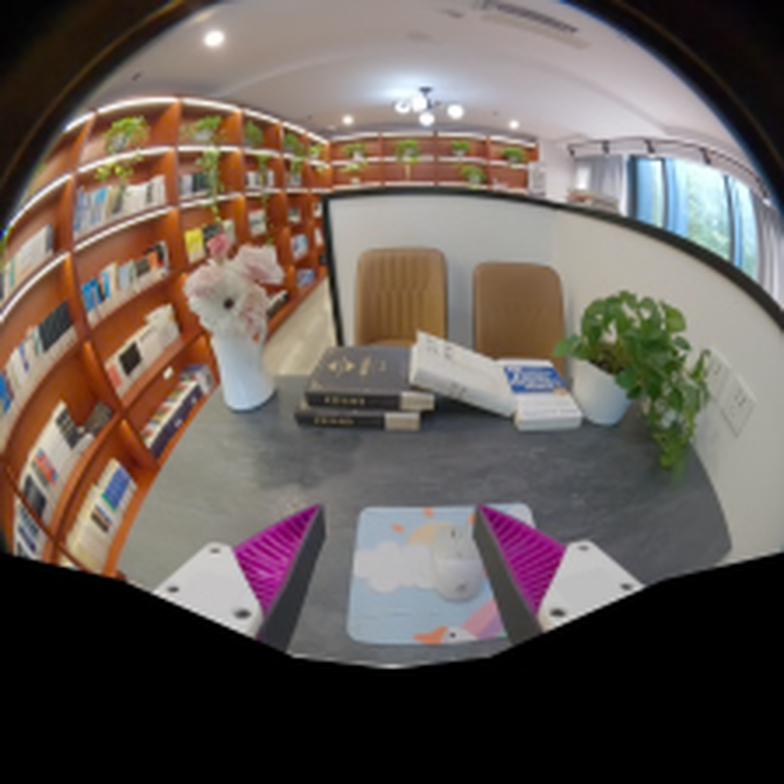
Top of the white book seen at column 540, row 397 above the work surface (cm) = 3.1
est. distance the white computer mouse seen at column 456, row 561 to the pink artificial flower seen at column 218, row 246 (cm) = 58.1
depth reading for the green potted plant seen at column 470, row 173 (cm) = 357.1
